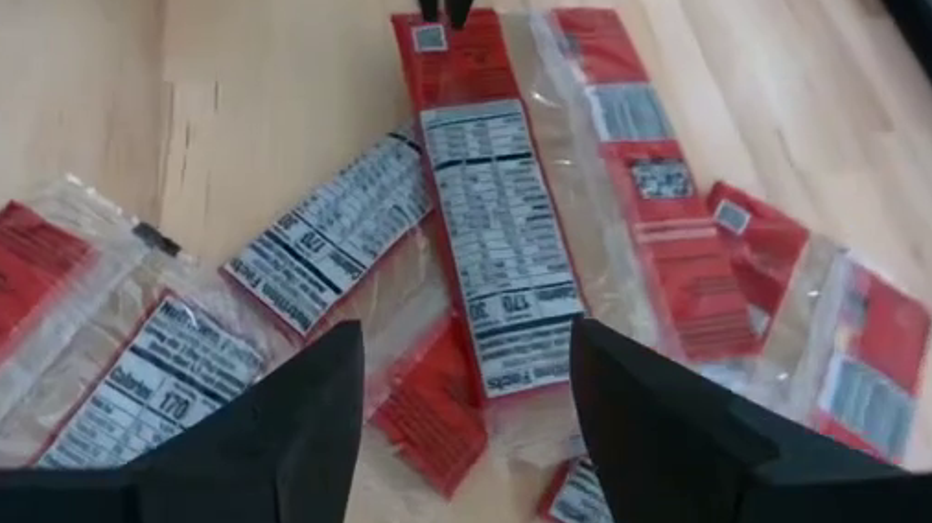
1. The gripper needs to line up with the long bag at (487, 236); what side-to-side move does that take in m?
right: 0.014
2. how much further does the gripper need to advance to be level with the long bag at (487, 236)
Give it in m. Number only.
0.104
